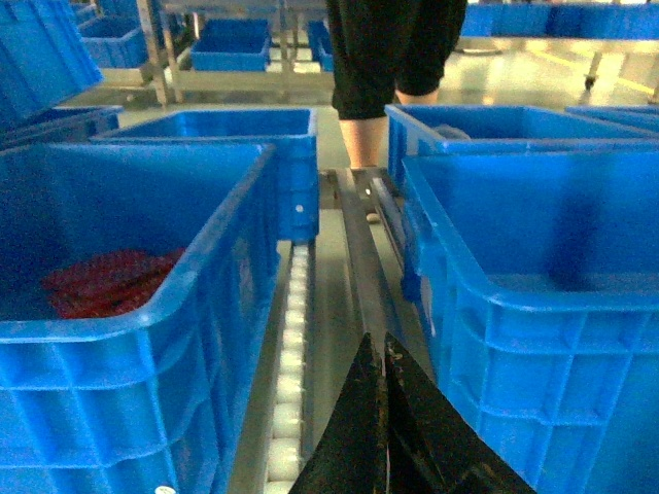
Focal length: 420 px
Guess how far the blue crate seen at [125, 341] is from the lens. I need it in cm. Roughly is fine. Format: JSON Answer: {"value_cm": 17}
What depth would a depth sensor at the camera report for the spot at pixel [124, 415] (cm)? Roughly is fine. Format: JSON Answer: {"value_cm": 19}
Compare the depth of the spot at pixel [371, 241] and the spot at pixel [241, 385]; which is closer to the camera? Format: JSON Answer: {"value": "spot at pixel [241, 385]"}
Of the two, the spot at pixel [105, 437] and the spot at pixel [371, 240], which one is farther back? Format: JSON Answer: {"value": "spot at pixel [371, 240]"}
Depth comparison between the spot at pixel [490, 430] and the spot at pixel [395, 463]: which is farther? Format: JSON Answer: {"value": "spot at pixel [490, 430]"}
